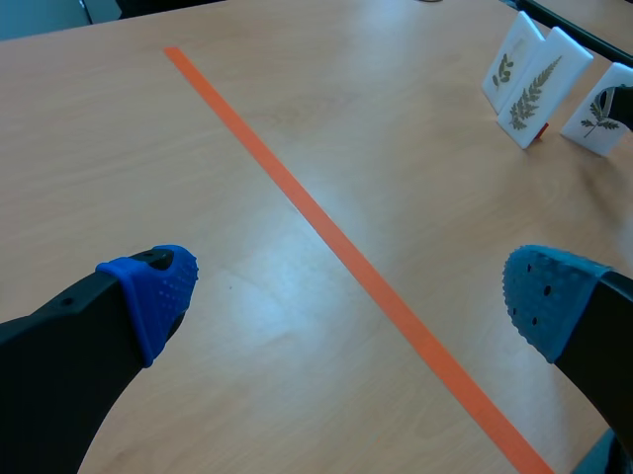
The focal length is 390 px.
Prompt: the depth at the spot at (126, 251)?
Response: 302 mm

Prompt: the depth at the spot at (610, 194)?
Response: 400 mm

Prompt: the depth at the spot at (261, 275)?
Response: 305 mm

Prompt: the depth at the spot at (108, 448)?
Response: 228 mm

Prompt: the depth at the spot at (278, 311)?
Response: 289 mm

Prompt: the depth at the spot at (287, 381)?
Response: 262 mm

